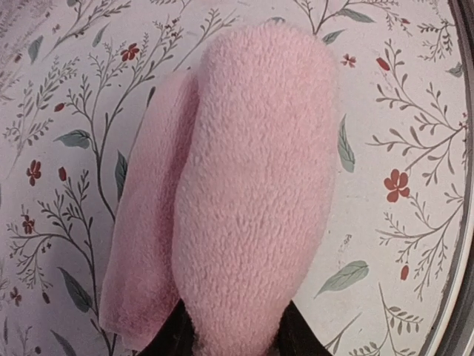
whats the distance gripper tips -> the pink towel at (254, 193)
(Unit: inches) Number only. 2.0
